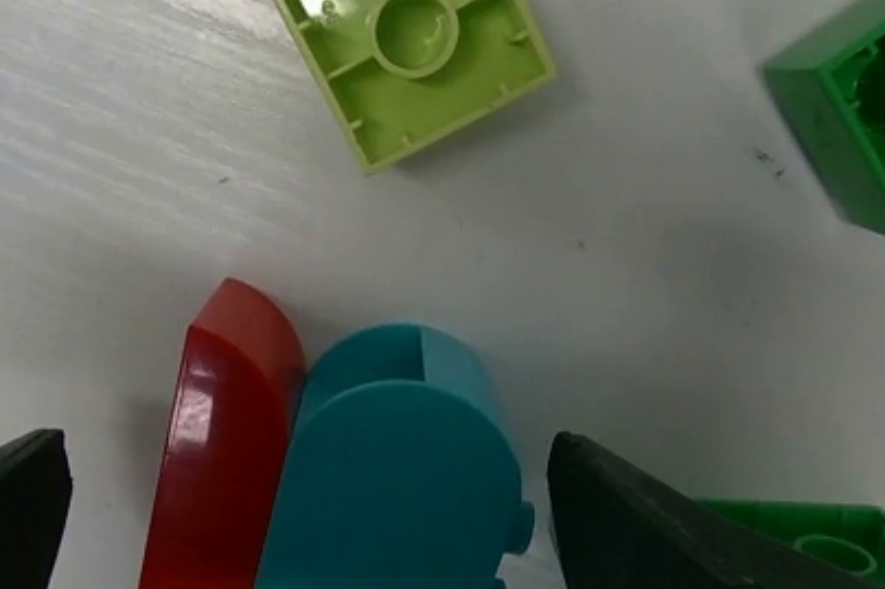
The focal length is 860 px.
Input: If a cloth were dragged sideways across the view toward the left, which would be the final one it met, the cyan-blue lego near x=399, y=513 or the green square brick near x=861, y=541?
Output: the cyan-blue lego
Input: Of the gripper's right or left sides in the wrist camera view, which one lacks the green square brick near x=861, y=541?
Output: left
